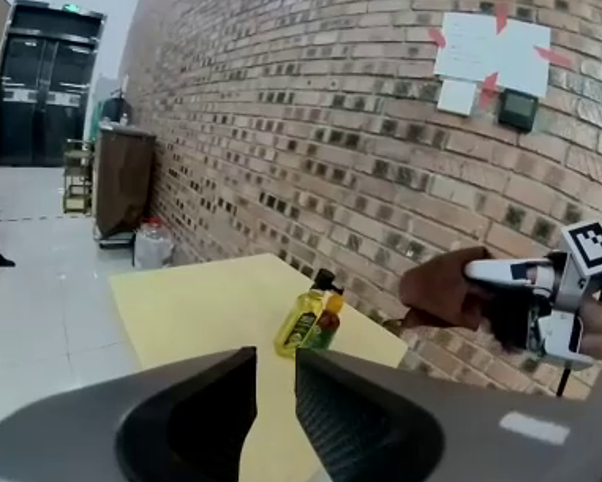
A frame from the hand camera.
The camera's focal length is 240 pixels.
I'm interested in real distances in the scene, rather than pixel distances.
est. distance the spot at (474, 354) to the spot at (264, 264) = 71.5 cm
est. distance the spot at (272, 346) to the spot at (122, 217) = 181.2 cm
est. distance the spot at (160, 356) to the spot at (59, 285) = 162.9 cm
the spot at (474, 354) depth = 54.4 cm
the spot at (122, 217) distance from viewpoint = 160.2 cm
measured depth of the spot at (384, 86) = 63.4 cm
